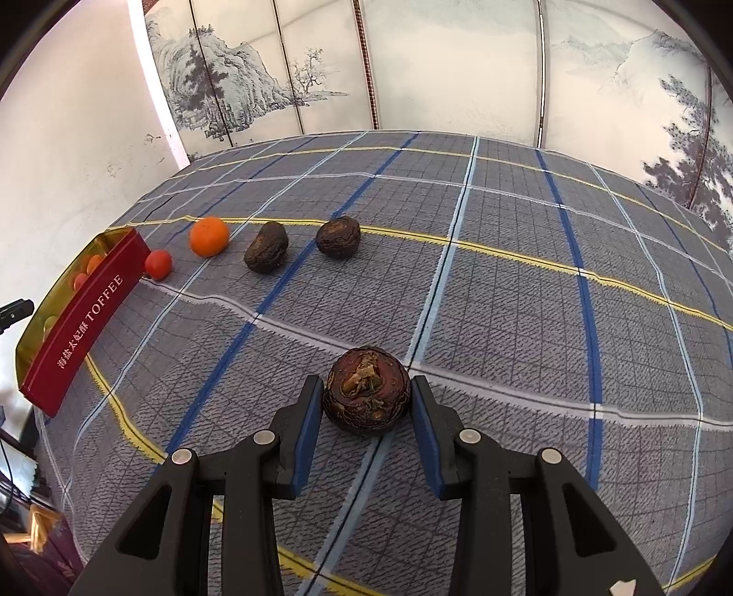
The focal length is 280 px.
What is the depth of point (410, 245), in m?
0.204
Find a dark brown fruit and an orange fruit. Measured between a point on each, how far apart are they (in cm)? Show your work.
Dark brown fruit: at (367, 385), depth ≈ 10.5 cm
Orange fruit: at (207, 236), depth ≈ 21.9 cm
Offset in the image plane ≈ 17.1 cm
Depth offset = 21.9 - 10.5 = 11.4 cm
Straight-line distance = sqrt(offset in the image plane^2 + depth offset^2) = sqrt(17.1^2 + 11.4^2) = 20.6 cm
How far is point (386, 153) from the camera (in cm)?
35.1
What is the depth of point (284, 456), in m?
0.071
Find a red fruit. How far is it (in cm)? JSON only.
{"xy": [159, 263], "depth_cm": 21.8}
